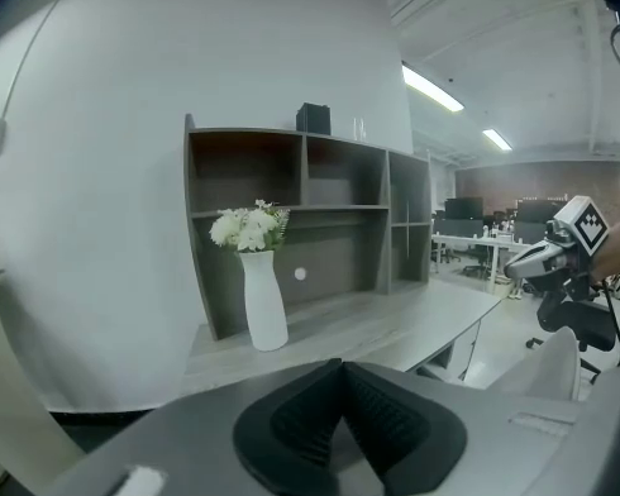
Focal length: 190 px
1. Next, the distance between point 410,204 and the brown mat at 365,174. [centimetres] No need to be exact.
No brown mat in view
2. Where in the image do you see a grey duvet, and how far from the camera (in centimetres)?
No grey duvet in view
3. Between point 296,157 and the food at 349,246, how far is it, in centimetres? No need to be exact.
Not found
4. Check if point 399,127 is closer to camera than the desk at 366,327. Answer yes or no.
No
